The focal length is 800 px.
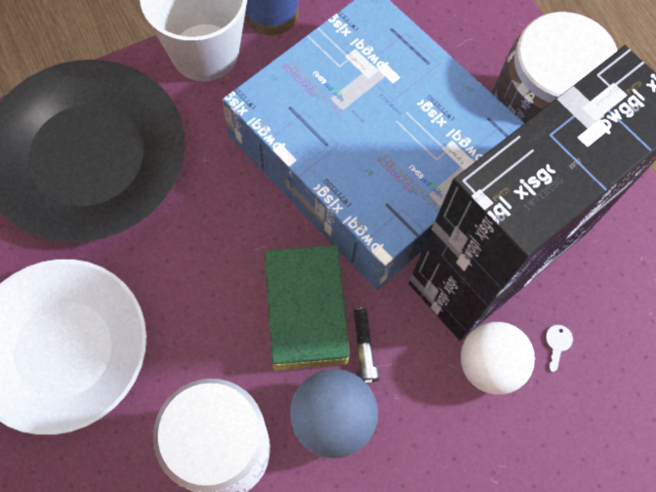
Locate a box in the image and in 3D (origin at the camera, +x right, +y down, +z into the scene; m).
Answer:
(367, 132), at (0.032, -0.093, 0.658)

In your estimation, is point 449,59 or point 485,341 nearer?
point 485,341

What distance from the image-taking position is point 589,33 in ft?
2.129

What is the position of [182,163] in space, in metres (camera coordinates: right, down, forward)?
(-0.127, -0.072, 0.698)

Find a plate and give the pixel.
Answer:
(81, 150)

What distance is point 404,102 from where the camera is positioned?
0.669m

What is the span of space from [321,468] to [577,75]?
368 mm

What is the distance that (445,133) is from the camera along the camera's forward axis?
660 millimetres

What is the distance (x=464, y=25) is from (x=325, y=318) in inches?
13.00

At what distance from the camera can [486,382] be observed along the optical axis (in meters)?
0.617

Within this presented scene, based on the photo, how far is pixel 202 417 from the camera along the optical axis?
1.748ft

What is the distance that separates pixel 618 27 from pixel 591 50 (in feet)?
3.944

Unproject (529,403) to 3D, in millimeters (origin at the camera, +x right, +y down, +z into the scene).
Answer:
(163, 128, 654)

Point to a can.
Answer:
(212,437)

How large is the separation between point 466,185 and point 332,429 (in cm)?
20.9

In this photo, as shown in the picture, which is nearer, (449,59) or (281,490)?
(281,490)

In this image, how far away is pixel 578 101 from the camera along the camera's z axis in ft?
1.661

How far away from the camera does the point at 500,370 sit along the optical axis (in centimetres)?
60.9

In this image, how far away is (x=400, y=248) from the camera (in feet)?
2.049
